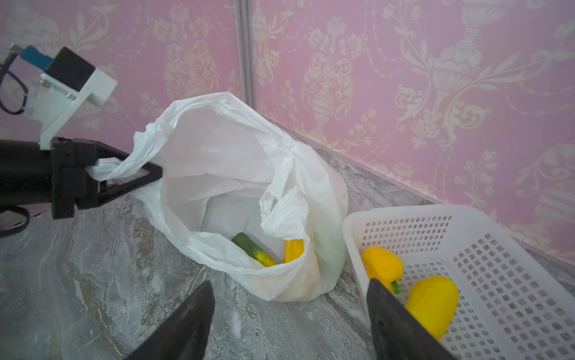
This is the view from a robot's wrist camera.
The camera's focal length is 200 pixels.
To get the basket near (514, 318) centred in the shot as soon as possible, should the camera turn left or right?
right
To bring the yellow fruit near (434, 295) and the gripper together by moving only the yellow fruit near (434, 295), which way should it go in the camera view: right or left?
left
